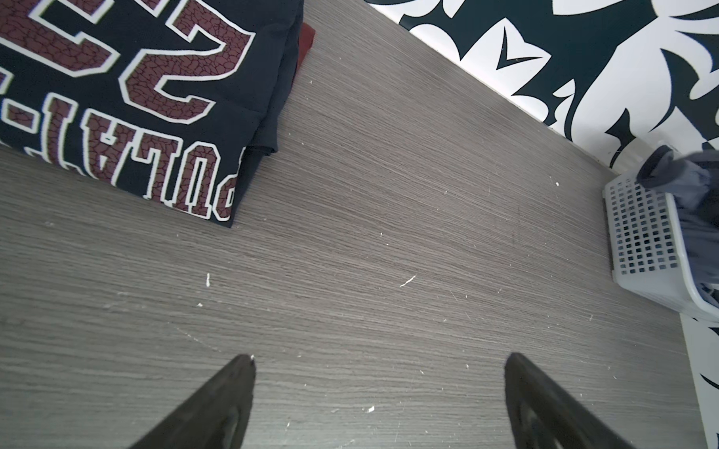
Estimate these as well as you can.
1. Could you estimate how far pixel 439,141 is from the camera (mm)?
About 361 mm
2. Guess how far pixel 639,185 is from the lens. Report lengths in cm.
About 43.6 cm
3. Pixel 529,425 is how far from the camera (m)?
About 0.079 m
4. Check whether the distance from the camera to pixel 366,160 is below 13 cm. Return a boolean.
False
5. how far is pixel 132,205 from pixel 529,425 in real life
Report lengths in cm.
About 27.0 cm
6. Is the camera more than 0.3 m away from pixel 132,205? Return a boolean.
False
